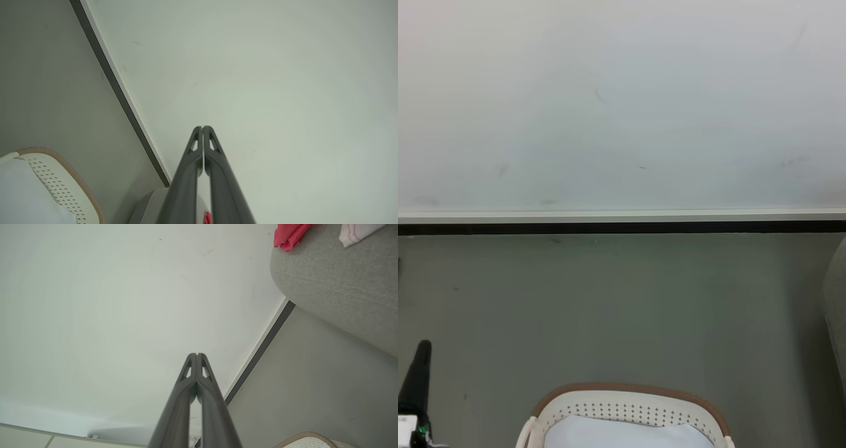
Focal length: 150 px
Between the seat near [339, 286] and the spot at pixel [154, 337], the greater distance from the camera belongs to the spot at pixel [154, 337].
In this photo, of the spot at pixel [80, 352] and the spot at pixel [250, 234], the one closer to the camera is the spot at pixel [250, 234].
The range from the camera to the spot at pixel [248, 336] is 0.709 m.
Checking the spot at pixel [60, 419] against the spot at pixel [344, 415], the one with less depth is the spot at pixel [344, 415].
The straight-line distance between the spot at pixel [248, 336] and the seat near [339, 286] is 0.526 m.
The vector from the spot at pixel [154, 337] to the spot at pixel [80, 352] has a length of 0.350 m.
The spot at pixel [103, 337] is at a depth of 0.649 m.
